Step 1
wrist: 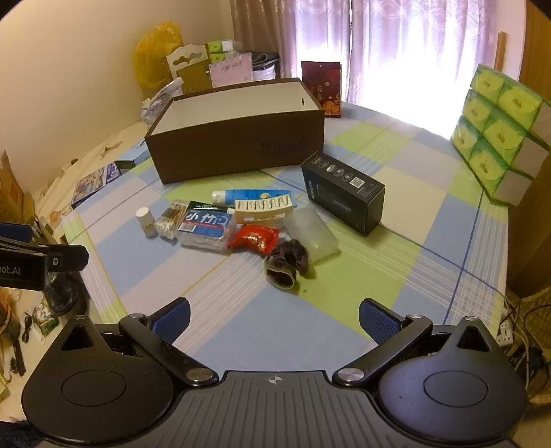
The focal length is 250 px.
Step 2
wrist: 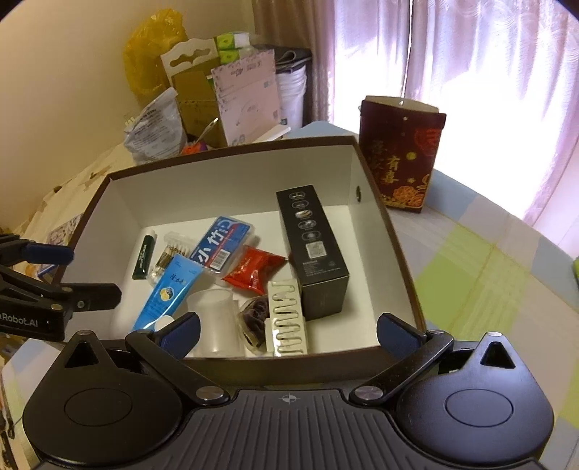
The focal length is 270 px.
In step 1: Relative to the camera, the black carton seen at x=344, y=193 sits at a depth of 34.3 centimetres.
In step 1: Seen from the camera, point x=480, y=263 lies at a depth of 31.4 centimetres.
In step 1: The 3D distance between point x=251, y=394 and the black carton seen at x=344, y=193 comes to 32.4 centimetres.
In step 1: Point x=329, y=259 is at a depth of 35.2 centimetres.
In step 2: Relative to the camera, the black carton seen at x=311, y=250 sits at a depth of 25.0 centimetres.
